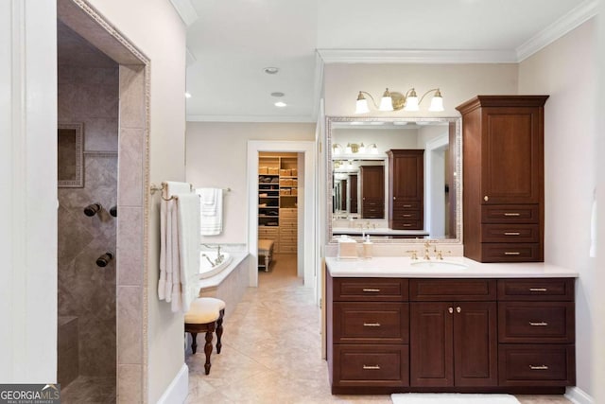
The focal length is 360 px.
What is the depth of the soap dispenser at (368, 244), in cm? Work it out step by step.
Edges: (367, 234), (367, 258)
Actual size ≈ 19.8 cm
Apparent size = 258 - 234 = 24 px
Depth = focal length × actual size / apparent size = 360 × 19.8 / 24 = 297.0 cm
